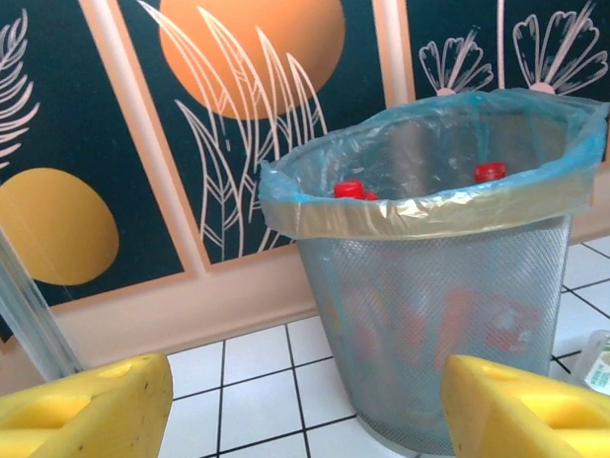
### Seen from the camera, which is farther off, pixel (484, 305) or pixel (461, 157)? Format: JSON
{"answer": "pixel (461, 157)"}

### Which of these two is further from the camera: pixel (4, 147), pixel (430, 341)? Format: JSON
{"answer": "pixel (4, 147)"}

### Let me know the depth of pixel (195, 158). In cm, please. Format: JSON
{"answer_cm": 54.3}

### How much distance separates the camera from pixel (245, 108), in cm? Format: JSON
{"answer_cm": 52.7}

### How far into the scene is pixel (129, 144), counting from the camera, in cm? Format: JSON
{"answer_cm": 52.3}

### Quick check: how far is pixel (129, 144) from pixel (245, 108), in cm? Format: JSON
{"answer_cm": 16.4}

